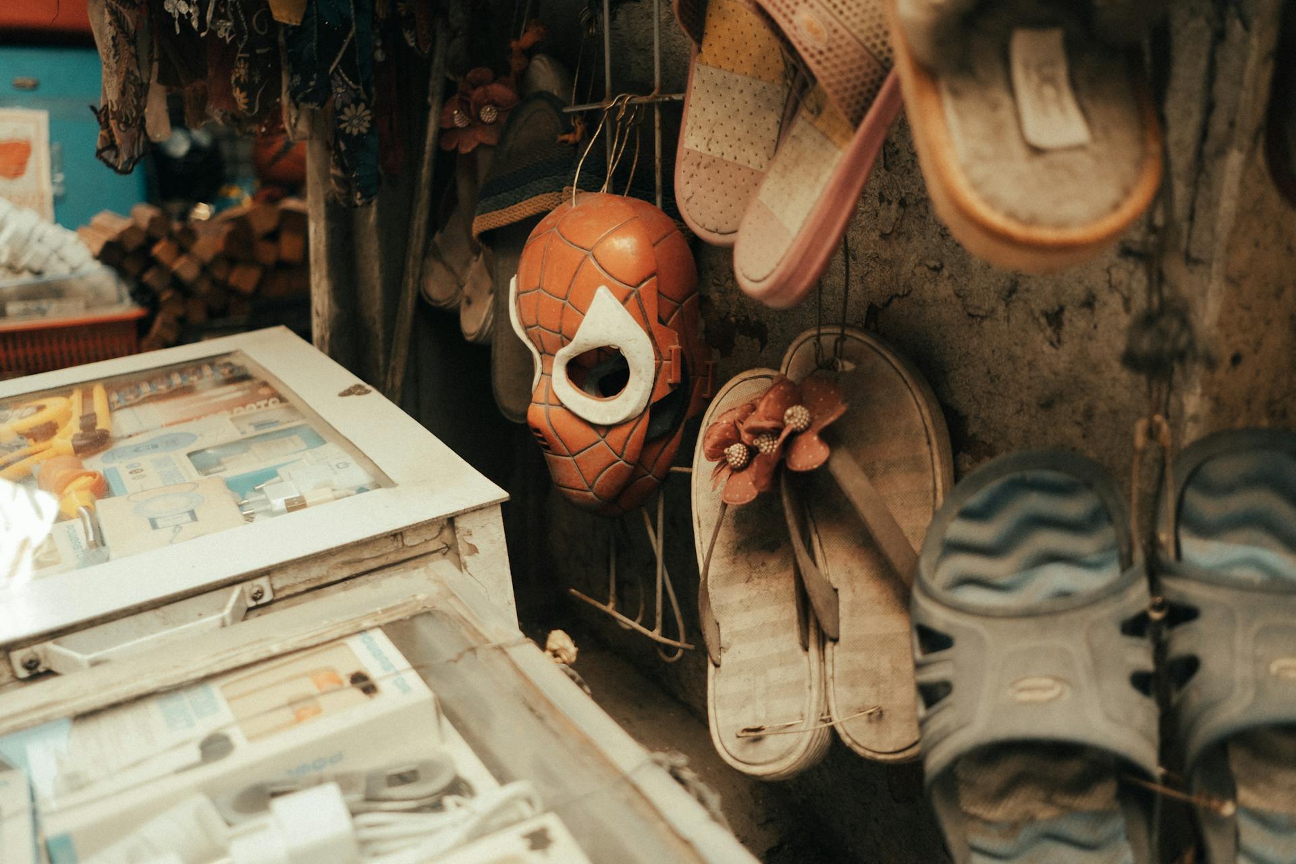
Depth reading at the flip flop strap at (1035, 678)? Report lengths in m. Reply in plain English. -> That's 0.609 m.
The spiderman mask and the sandal with flower decoration at (869, 530): which of them is farther from the lens? Reply in plain English. -> The spiderman mask sits farther back.
Can you measure the spiderman mask at (611, 346) to the sandal with flower decoration at (869, 530)? Report lengths in m. Reply in plain English. -> About 0.241 m.
Is it more than 1.5 m from the camera to the spot at pixel (742, 682)? (yes/no) -> no
What is the distance between the camera and the spot at pixel (202, 679)? Report lengths in m. Reply in plain English. -> 0.704 m, roughly.
What's the length of the vector from the flip flop strap at (1035, 678) to the spot at pixel (202, 679)? Report lengths in m. Reply in plain English. -> It comes to 0.420 m.
The spot at pixel (609, 460) — depth? Report lengths in m. Reply in plain English. -> Estimated at 0.921 m.
